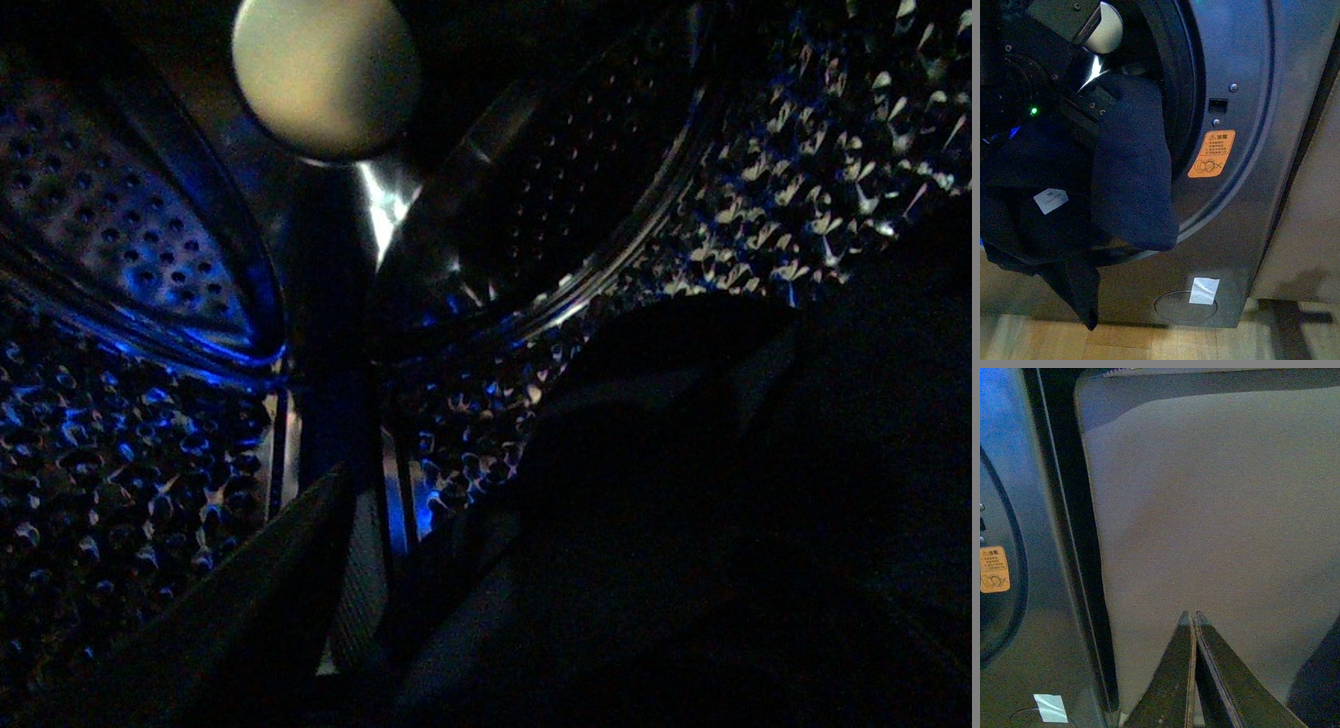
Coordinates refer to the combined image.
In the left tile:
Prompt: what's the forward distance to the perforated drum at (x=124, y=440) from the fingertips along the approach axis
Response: The perforated drum at (x=124, y=440): 218 millimeters.

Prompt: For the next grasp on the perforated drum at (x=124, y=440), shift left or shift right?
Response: Left for the perforated drum at (x=124, y=440).

